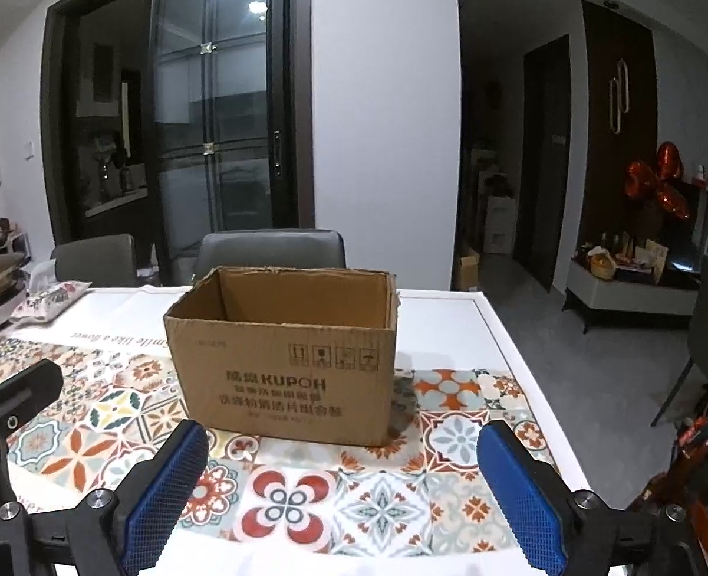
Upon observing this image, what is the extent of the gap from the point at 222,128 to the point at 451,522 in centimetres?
167.7

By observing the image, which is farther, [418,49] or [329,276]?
[418,49]

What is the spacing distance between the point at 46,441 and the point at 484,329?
724 mm

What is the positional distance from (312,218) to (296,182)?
17.0 centimetres

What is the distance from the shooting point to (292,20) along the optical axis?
120.4 cm

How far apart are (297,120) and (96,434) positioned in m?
1.33

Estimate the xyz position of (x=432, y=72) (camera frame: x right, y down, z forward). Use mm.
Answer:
(318, -868, 1251)

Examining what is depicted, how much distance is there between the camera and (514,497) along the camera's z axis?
3.25 inches

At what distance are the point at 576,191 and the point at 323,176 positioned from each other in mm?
1895

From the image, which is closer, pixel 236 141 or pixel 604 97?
pixel 236 141

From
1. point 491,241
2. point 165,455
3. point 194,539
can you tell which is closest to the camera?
point 165,455

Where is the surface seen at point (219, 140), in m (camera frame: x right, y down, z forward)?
(-0.612, -0.689, 1.501)

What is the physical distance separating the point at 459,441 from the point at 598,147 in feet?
8.05

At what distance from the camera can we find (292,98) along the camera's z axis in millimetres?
1371

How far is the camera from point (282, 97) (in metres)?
1.40

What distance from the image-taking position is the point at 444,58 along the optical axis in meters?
1.22

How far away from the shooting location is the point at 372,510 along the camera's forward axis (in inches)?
11.55

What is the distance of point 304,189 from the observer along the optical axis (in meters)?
1.47

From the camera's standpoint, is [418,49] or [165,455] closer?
[165,455]

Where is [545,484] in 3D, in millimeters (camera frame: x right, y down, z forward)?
(51, 50, 75)

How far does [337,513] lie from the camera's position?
0.956ft

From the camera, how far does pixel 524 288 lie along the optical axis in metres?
2.74

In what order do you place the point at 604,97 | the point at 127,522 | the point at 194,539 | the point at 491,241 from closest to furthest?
the point at 127,522 < the point at 194,539 < the point at 604,97 < the point at 491,241
